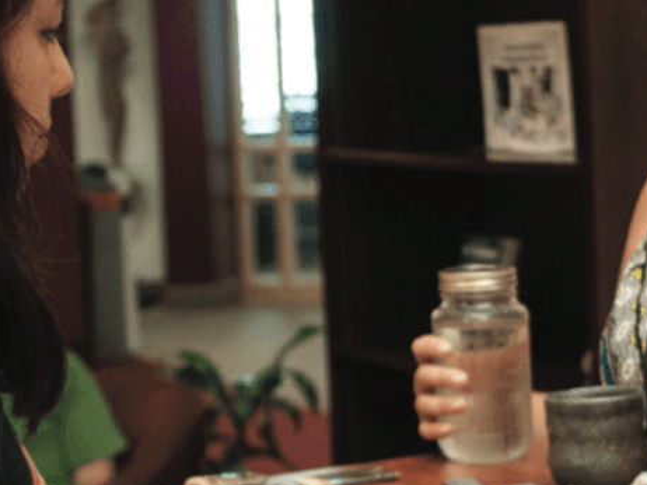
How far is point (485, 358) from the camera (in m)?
1.65
